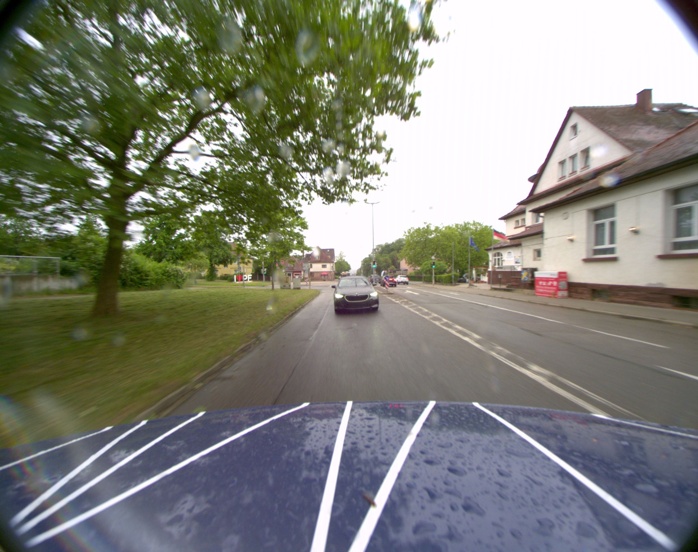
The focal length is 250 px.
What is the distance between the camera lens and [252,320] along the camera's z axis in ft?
27.4

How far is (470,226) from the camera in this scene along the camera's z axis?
47.3 m

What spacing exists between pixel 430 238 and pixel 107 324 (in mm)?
42771

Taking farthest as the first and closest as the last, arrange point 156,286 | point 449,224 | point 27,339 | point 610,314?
point 449,224
point 156,286
point 610,314
point 27,339

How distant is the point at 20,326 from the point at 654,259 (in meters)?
20.6

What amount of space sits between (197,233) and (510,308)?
15.8m

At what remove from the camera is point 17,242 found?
92.7 feet

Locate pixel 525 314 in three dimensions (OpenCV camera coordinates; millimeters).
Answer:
(6618, 1348, 9259)

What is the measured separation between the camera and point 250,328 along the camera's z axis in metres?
7.30

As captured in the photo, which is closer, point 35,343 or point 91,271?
point 35,343

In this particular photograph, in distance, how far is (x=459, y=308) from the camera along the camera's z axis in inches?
427

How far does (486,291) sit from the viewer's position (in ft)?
65.5

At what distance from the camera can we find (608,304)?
11.0 metres

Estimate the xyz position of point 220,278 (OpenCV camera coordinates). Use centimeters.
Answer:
(-3359, -19, 6364)

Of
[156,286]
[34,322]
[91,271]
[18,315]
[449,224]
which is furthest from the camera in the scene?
[449,224]

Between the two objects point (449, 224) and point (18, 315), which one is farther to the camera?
point (449, 224)

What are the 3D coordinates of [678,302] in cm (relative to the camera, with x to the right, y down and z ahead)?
(1198, 86, 896)

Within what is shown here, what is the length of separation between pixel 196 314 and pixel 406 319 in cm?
781

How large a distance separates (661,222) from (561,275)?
4406 millimetres

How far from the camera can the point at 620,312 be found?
9.17m

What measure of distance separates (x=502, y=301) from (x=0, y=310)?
20.6 meters

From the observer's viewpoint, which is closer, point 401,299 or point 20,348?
point 20,348

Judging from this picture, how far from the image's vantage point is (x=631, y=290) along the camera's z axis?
33.7 ft
